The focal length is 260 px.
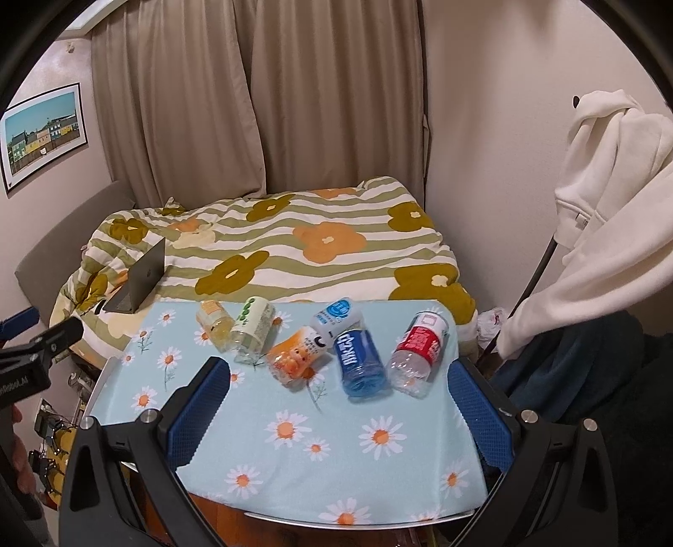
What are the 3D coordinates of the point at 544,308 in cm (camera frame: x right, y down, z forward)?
(19.3, 2.0, 18.2)

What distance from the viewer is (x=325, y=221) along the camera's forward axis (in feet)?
3.74

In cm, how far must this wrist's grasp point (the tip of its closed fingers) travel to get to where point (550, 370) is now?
24.0

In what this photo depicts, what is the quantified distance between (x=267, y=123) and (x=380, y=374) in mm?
1481

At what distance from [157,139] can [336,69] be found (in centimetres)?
125.0

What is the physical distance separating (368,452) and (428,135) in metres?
1.50

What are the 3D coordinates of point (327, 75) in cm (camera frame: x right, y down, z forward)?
(-5.7, -118.4, 109.8)

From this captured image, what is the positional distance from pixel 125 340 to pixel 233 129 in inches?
49.72

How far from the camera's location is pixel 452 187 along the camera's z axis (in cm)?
109.2

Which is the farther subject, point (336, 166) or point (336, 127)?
point (336, 166)

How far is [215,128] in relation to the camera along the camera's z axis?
121.0 centimetres

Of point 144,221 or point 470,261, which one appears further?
point 144,221

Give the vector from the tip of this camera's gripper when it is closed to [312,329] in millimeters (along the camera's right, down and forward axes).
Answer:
(-39, 30, 268)

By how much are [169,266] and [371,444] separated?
3.727 ft

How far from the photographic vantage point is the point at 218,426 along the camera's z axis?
327 mm

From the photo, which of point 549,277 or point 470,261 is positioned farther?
point 470,261

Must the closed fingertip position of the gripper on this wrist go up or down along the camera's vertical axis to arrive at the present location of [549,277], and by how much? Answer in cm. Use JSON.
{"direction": "up", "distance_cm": 6.1}

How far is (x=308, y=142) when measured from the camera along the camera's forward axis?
1.39 metres

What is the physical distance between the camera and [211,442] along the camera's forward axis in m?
0.30

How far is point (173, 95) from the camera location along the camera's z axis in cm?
103.5

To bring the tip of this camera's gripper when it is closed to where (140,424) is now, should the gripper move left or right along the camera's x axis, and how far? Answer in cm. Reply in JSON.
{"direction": "left", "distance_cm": 6.5}

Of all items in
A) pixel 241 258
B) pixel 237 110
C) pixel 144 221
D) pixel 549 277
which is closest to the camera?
pixel 549 277

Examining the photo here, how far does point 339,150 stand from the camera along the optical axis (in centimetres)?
143.5

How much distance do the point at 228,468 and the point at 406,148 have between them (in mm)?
1656

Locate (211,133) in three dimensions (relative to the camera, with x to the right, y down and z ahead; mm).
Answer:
(-767, -937, 1243)

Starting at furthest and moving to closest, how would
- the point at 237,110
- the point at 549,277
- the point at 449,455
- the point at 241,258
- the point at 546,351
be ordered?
1. the point at 237,110
2. the point at 241,258
3. the point at 549,277
4. the point at 449,455
5. the point at 546,351

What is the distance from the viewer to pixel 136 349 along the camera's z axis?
0.44 metres
